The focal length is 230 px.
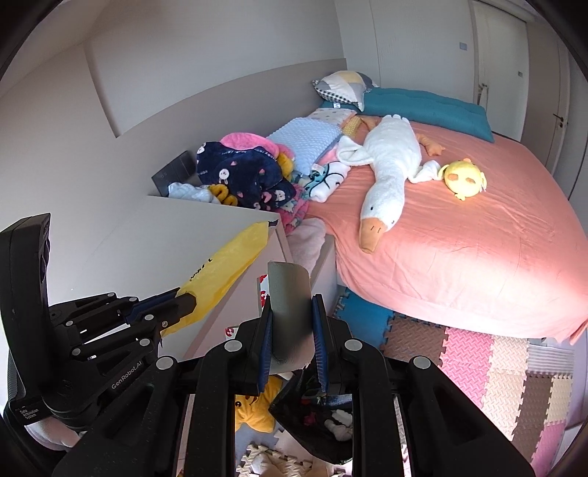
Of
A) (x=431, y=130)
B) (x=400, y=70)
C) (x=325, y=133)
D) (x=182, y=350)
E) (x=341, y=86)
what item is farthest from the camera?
(x=400, y=70)

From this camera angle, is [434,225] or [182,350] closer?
[182,350]

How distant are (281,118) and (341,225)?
808 mm

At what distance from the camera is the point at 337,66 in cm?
172.0

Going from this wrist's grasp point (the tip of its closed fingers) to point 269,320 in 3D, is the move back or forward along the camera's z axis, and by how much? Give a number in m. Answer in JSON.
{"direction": "back", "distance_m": 0.029}

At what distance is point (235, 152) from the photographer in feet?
2.11

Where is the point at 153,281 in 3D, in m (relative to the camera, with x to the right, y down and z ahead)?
(-0.248, 0.061, 0.340)

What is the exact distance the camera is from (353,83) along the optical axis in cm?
137.1

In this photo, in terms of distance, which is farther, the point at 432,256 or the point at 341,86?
the point at 341,86

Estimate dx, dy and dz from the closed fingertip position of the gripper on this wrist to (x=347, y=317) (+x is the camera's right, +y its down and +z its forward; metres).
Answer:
(0.251, 0.296, 0.876)

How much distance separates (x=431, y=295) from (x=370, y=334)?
13.34 inches

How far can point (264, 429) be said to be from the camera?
0.69 meters

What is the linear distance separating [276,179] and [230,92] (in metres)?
0.54

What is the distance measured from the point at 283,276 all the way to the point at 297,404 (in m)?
0.84

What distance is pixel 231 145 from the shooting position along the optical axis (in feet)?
2.18

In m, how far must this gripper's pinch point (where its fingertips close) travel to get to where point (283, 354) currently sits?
0.03

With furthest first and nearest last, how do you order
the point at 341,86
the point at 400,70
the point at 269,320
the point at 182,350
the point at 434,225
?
1. the point at 400,70
2. the point at 341,86
3. the point at 434,225
4. the point at 182,350
5. the point at 269,320

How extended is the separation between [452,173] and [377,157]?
0.34 metres

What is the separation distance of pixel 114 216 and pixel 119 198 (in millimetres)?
56

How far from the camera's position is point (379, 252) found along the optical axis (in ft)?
2.37

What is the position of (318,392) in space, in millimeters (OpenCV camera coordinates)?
(95, 576, 751)

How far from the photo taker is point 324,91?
1.38m

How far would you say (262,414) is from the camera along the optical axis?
714 mm

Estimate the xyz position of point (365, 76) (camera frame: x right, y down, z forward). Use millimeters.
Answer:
(622, -1485, 1473)

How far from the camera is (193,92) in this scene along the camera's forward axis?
0.62 metres

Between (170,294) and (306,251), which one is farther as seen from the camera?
(306,251)

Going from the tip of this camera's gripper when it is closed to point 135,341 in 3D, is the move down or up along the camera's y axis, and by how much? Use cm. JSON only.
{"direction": "down", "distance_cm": 2.4}
